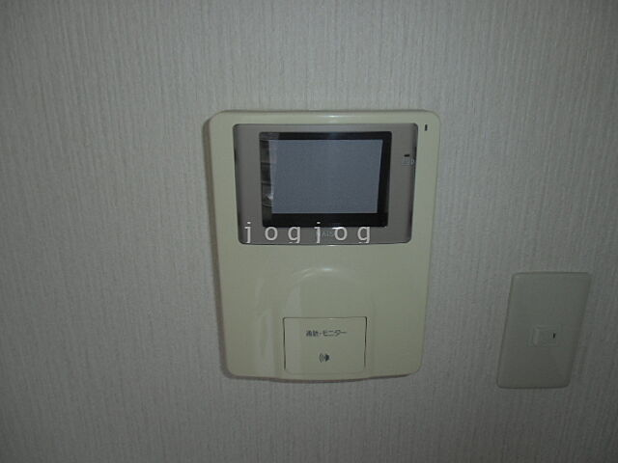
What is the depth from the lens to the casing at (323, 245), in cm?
35.6
